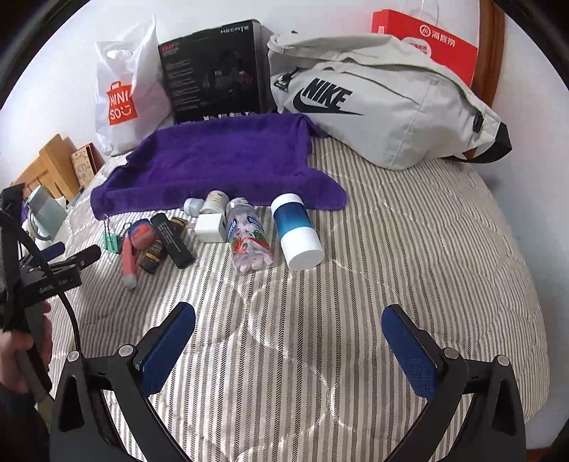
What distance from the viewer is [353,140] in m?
0.304

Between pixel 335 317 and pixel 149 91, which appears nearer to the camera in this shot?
pixel 335 317

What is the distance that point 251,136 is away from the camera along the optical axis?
1.202 ft

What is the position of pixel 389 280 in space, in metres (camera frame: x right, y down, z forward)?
(0.100, 0.039, 0.200)

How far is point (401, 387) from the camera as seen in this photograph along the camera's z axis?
138mm

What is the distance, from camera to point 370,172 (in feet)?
0.991

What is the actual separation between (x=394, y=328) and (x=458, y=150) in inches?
12.76

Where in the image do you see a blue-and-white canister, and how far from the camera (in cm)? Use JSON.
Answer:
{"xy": [297, 230], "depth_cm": 19.8}

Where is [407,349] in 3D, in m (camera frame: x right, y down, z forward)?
(0.051, 0.047, 0.077)

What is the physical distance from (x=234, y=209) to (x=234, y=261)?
2.26 inches

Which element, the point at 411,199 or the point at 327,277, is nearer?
the point at 327,277

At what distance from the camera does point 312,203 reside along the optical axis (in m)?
0.251

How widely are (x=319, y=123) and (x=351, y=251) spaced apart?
0.238m

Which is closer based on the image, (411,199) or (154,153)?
(411,199)

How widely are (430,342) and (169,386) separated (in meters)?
0.202

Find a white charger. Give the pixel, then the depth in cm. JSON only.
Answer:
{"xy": [210, 227], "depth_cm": 21.8}

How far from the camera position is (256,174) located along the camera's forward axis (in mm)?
298

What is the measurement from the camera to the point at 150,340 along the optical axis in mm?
69

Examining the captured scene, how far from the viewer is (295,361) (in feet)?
0.528

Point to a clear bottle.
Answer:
(247,237)
